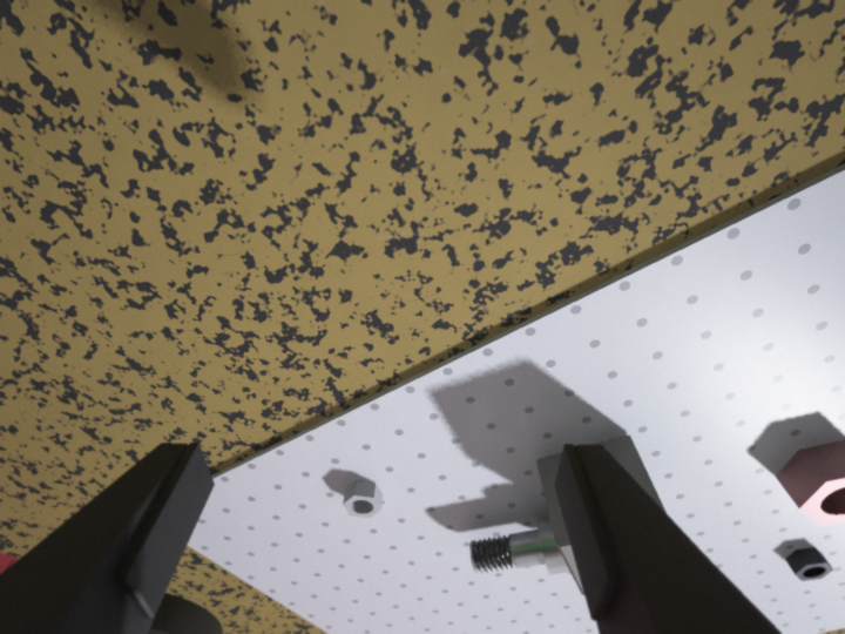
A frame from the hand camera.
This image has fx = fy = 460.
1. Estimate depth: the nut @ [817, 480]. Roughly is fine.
The nut @ [817, 480] appears at a camera distance of 19 cm.
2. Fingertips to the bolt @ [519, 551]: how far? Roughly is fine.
The bolt @ [519, 551] sits 15 cm from the gripper's fingertips.
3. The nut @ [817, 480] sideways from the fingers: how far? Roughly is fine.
To line the gripper up with the nut @ [817, 480], it needs to move 17 cm right.
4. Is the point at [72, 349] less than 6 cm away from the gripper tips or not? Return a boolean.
false
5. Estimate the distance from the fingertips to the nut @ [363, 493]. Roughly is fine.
Distance from the fingertips to the nut @ [363, 493]: 12 cm.
